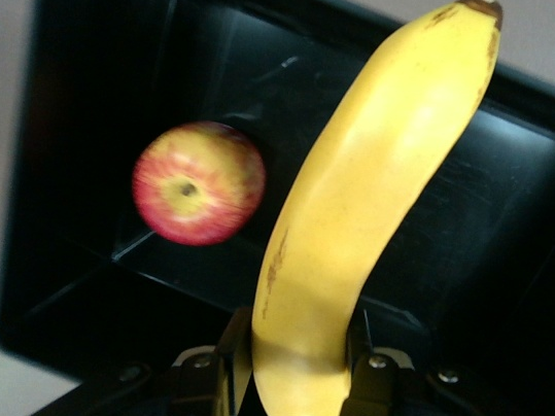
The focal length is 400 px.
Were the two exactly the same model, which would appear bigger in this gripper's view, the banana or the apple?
the banana

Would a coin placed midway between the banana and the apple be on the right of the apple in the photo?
yes

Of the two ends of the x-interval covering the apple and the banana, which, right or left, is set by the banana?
right

